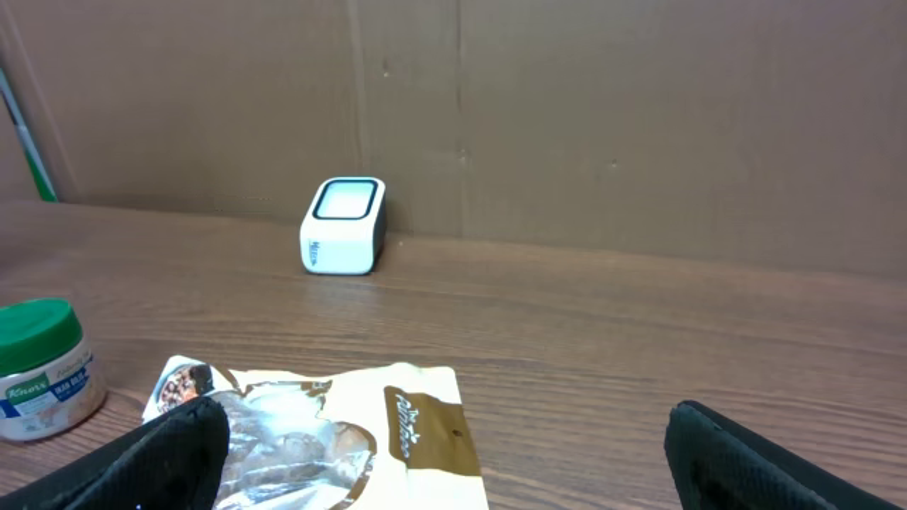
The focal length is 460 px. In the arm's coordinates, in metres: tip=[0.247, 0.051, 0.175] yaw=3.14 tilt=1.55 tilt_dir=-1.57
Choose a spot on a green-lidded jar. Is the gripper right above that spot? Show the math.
Green-lidded jar: at (51, 381)
Spot straight below the gripper: below the picture
Gap right in the picture ≈ -0.284 m
Gap up in the picture ≈ 0.180 m
Picture right, in the arm's axes = (cos(yaw), sin(yaw)) = (cos(3.14), sin(3.14)) = (-1.000, 0.002)
Picture up, in the arm's axes = (-sin(yaw), cos(yaw)) = (-0.002, -1.000)
Move = gap right × picture right + gap up × picture up = -0.284 × (-1.000, 0.002) + 0.180 × (-0.002, -1.000) = (0.284, -0.181) m
Target = tip + move = (0.247, 0.051) + (0.284, -0.181) = (0.531, -0.130) m
Length of the move = √(0.284² + (-0.181)²) = 0.337 m
Lined up (within 0.02 m)? 0.337 ≥ 0.02, so no
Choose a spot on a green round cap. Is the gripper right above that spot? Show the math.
Green round cap: at (38, 323)
Spot straight below the gripper: below the picture
Gap right in the picture ≈ -0.291 m
Gap up in the picture ≈ 0.197 m
Picture right, in the arm's axes = (cos(yaw), sin(yaw)) = (cos(3.14), sin(3.14)) = (-1.000, 0.002)
Picture up, in the arm's axes = (-sin(yaw), cos(yaw)) = (-0.002, -1.000)
Move = gap right × picture right + gap up × picture up = -0.291 × (-1.000, 0.002) + 0.197 × (-0.002, -1.000) = (0.291, -0.198) m
Target = tip + move = (0.247, 0.051) + (0.291, -0.198) = (0.538, -0.147) m
Length of the move = √(0.291² + (-0.198)²) = 0.352 m
Lined up (within 0.02 m)? 0.352 ≥ 0.02, so no
